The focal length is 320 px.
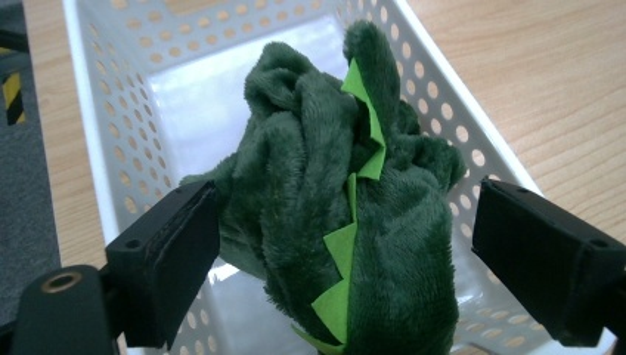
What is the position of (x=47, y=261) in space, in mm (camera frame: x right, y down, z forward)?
(-644, 202, 772)

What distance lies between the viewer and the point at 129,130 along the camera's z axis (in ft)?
0.582

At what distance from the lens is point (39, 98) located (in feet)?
0.789

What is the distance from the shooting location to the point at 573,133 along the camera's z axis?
22.4 cm

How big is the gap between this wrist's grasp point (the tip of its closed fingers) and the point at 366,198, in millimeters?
20

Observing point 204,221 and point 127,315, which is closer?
point 127,315

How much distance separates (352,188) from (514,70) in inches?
8.23

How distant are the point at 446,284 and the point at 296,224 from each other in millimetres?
55

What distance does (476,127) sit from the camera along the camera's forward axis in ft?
0.481

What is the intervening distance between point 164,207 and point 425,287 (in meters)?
0.084

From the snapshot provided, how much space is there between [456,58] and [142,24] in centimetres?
22.6

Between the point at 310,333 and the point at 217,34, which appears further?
the point at 217,34

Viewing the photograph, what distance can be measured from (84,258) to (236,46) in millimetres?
180

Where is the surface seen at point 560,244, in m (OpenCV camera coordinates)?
(0.053, 0.014, 0.068)

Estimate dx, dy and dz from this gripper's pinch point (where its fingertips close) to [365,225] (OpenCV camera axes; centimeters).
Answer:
(0.9, 1.0, 0.4)

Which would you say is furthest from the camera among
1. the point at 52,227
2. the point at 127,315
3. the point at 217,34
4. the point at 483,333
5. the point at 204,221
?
the point at 52,227

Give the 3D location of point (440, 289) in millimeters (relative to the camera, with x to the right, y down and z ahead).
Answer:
(42, 37, 106)

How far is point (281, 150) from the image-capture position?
114 mm

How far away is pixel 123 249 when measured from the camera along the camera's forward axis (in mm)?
62

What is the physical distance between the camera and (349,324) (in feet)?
0.335

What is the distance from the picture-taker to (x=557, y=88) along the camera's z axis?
237mm

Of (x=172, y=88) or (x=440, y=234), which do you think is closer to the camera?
(x=440, y=234)

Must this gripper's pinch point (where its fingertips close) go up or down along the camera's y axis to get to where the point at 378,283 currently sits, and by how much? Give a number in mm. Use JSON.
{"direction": "down", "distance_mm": 27}

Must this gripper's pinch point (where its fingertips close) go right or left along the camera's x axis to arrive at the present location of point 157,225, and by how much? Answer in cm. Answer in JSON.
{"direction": "left", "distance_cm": 4.4}

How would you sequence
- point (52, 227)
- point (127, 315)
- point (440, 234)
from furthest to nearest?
point (52, 227) → point (440, 234) → point (127, 315)

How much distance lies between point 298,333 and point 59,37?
303 millimetres

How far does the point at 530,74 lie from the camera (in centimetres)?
24.1
